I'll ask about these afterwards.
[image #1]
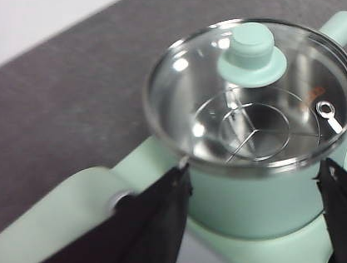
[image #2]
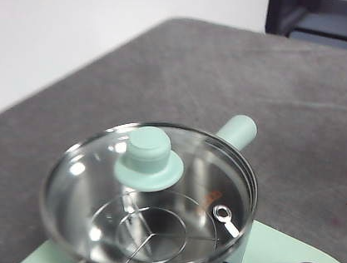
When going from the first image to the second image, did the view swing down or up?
Up.

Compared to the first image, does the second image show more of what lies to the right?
Yes.

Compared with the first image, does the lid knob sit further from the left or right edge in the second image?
Right.

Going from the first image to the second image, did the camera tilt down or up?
Up.

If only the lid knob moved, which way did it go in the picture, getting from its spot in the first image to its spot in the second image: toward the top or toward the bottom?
Toward the bottom.

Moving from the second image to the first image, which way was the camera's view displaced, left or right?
Left.

